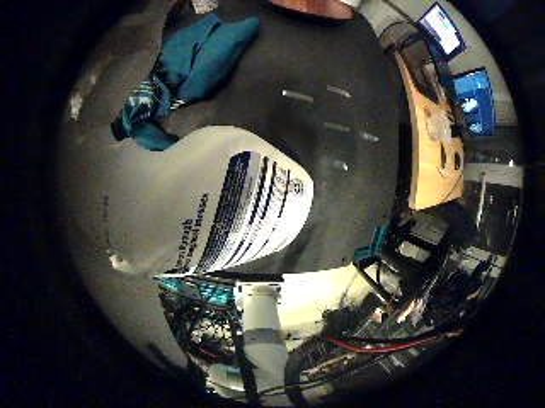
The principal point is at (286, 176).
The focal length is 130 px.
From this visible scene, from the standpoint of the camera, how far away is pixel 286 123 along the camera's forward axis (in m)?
0.196

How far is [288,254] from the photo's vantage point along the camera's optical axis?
20.5cm

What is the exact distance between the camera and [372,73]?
0.745 ft

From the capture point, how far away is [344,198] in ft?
0.721

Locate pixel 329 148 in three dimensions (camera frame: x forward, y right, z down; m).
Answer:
(0.211, 0.067, -0.040)

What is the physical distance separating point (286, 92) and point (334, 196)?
0.197 meters

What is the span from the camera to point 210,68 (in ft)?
0.480

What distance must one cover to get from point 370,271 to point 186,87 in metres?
2.041

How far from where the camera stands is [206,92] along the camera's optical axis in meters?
0.153

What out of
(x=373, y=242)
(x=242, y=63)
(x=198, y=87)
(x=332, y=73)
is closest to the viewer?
(x=198, y=87)

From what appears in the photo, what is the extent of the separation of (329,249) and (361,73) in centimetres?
38.6

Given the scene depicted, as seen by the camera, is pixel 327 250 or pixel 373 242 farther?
pixel 373 242

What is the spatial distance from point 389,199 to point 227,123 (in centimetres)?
35.8

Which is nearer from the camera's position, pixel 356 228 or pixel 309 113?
pixel 309 113

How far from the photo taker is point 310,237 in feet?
0.692

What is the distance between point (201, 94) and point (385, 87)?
39.7cm

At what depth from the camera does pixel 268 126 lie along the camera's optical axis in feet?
0.628

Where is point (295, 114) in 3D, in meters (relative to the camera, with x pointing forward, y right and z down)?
(0.198, 0.009, -0.094)

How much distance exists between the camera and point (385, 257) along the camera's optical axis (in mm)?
603

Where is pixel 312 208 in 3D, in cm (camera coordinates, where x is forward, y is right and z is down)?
(20.9, 3.8, 6.1)

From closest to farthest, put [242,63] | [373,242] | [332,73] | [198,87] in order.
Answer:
[198,87] → [242,63] → [332,73] → [373,242]

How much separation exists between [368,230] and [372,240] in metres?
0.037

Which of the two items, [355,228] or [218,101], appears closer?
[218,101]
